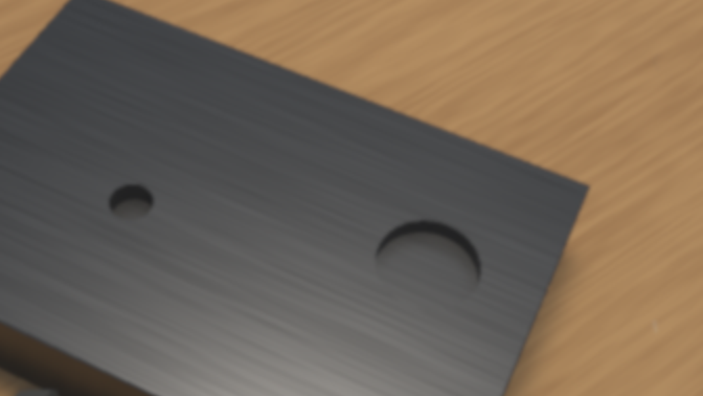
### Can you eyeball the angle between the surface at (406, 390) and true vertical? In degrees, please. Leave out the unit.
90

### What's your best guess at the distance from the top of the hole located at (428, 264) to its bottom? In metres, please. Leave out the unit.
0.007

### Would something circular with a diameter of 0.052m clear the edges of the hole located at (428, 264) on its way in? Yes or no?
No.

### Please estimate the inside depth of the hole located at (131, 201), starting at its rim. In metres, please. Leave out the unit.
0.008

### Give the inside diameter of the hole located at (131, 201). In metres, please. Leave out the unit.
0.014

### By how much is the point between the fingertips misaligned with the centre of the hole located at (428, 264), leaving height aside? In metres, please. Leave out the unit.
0.139

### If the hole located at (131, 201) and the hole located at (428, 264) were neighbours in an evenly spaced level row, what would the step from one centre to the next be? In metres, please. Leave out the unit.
0.093

